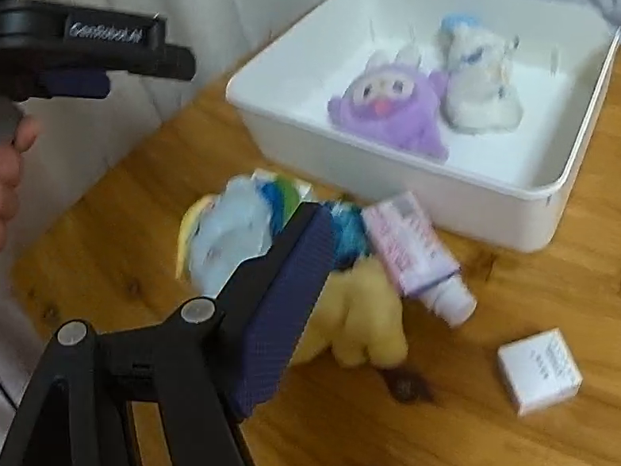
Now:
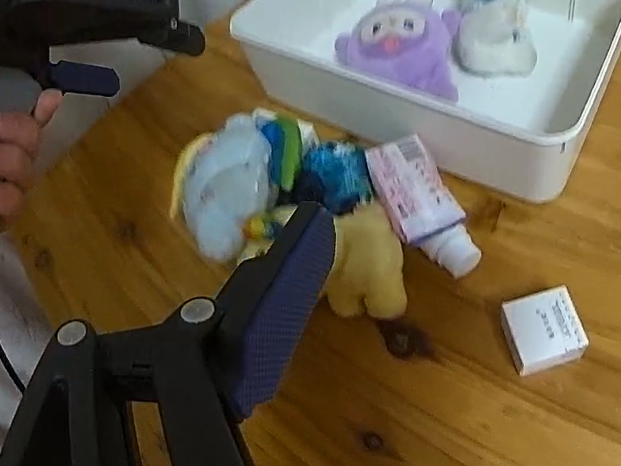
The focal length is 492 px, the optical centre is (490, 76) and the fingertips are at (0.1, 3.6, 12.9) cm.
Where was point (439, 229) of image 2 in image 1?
[435, 281]
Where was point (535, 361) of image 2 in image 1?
[532, 400]
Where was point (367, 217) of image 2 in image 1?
[366, 272]
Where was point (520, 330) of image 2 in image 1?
[516, 372]
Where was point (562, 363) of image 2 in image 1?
[558, 402]
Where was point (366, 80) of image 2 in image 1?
[358, 142]
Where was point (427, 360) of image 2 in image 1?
[429, 404]
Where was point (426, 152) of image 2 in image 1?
[419, 208]
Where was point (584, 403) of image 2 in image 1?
[582, 438]
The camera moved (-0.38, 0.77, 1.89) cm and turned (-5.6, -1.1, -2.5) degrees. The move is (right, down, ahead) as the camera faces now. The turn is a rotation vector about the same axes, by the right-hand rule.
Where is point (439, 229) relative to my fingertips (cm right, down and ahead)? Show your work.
Same point in image 1: (435, 281)
Lens distortion: too large to triangulate
Depth by eye ≈ 28.0 cm
Right of the camera ≈ -3.0 cm
Down from the camera ≈ 9.0 cm
From the fingertips = (right, down, depth) − fingertips = (-3.0, 9.0, 28.0) − (0.1, 3.6, 12.9) = (-3.1, 5.4, 15.1) cm
If I closed now, would that point be between the fingertips? no
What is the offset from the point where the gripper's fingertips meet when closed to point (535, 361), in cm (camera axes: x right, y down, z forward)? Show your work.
Same point in image 1: (532, 400)
Lens distortion: too large to triangulate
Depth by eye ≈ 23.7 cm
Right of the camera ≈ 2.5 cm
Down from the camera ≈ 15.7 cm
From the fingertips = (right, down, depth) − fingertips = (2.5, 15.7, 23.7) − (0.1, 3.6, 12.9) = (2.4, 12.1, 10.8) cm
If I closed now, would that point be between the fingertips? no
